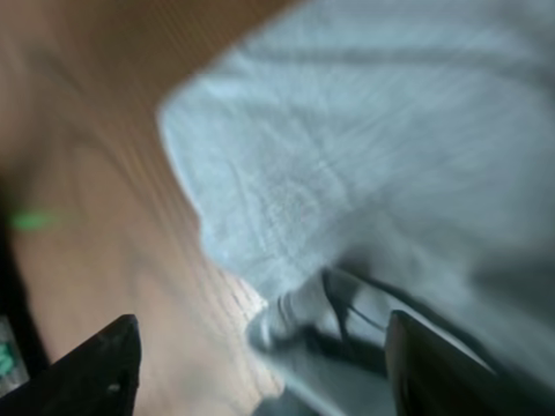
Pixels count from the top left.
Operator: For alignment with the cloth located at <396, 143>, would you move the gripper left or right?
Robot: right
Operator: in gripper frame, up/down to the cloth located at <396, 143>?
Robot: up 0.027 metres
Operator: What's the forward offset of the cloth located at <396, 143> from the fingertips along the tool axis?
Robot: 0.091 metres
